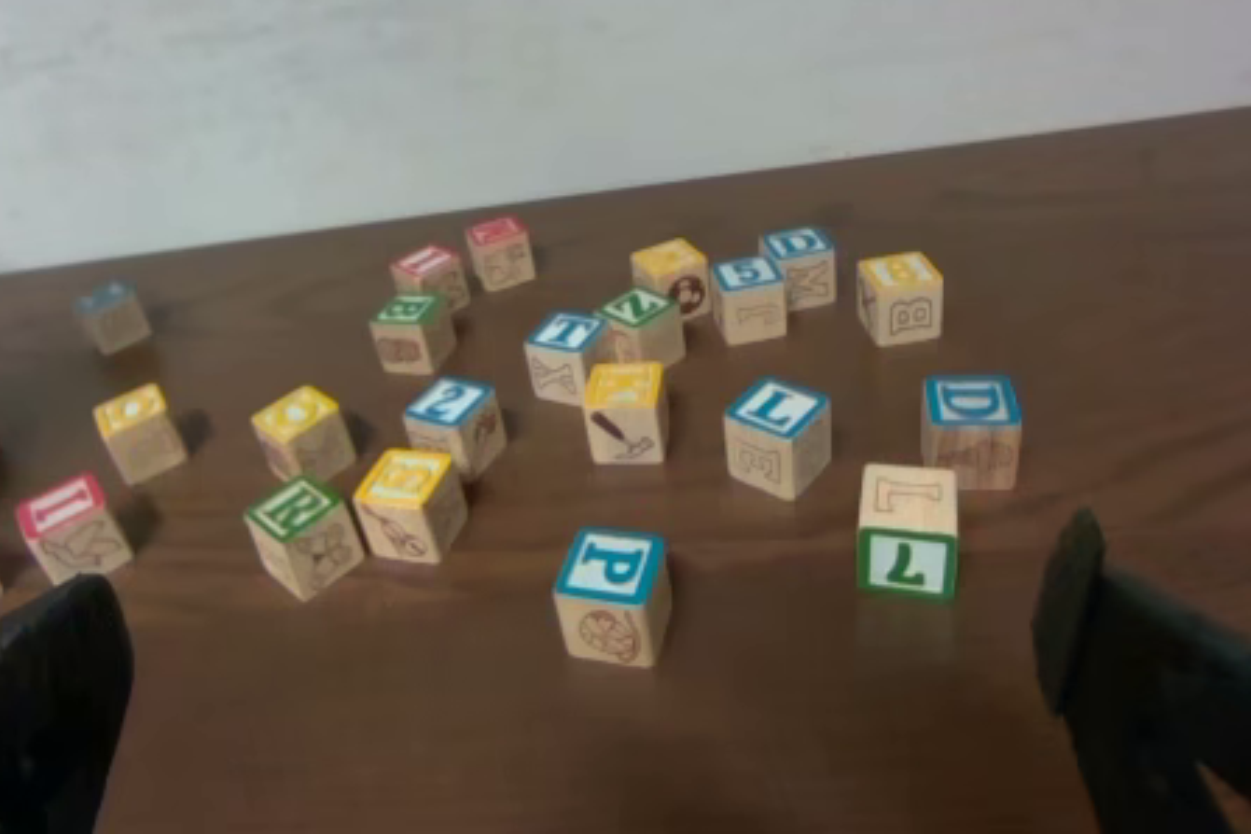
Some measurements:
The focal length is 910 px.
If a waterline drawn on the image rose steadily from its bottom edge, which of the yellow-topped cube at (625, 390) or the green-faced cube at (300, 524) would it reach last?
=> the yellow-topped cube
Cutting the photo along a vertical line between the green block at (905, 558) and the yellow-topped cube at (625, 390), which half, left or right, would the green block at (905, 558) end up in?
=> right
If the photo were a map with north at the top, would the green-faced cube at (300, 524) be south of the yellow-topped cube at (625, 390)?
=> yes
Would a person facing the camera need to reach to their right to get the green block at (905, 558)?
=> no
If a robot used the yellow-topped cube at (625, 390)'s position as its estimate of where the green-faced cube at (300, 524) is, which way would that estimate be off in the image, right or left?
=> right
